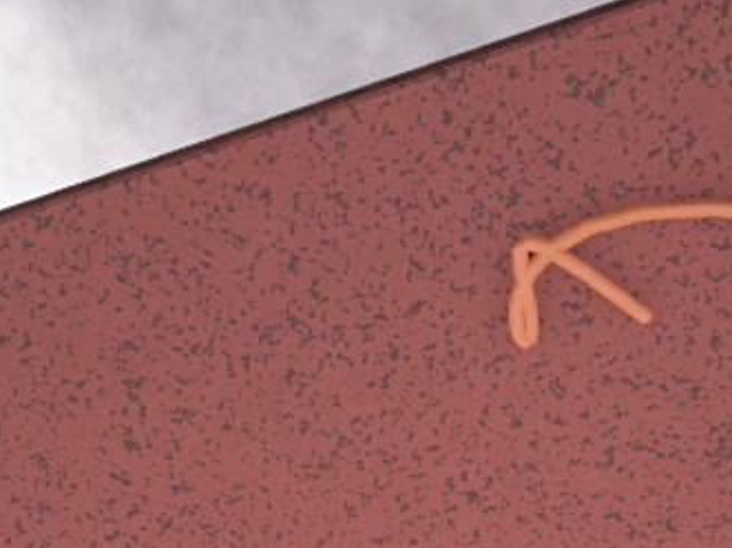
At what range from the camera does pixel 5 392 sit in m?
0.456

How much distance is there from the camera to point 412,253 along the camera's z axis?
1.410 ft

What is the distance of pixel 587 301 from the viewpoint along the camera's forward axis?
1.418ft

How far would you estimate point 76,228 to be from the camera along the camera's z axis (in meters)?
0.434

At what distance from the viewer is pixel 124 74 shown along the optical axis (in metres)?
1.311

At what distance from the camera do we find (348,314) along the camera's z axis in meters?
0.439
